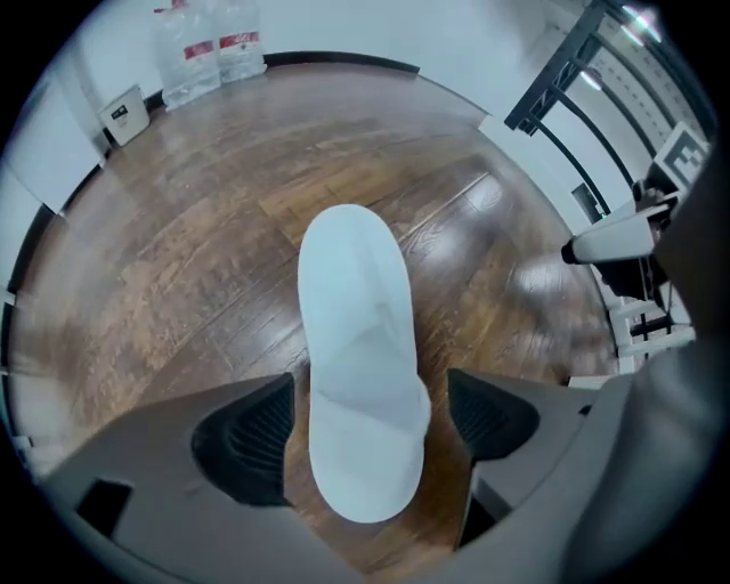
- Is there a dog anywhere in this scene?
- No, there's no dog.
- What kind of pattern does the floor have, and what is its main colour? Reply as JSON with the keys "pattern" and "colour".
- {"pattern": "wood grain planks", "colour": "brown"}
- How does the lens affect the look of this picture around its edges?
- The view is curved like a fisheye, with dark corners around a rounded image.
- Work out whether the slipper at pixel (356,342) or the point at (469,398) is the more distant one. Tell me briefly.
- The farther one is the slipper at pixel (356,342).
